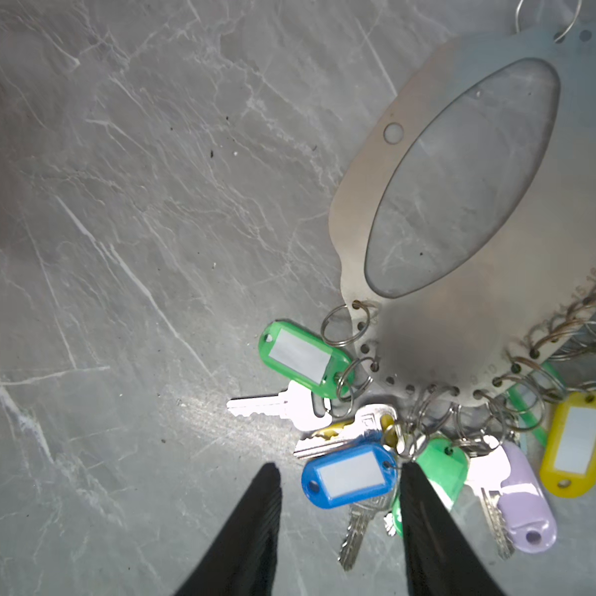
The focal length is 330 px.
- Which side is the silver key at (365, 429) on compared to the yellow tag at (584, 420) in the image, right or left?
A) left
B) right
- A
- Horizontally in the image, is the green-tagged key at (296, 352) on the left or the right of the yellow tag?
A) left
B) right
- A
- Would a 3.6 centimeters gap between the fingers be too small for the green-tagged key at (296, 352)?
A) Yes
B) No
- B
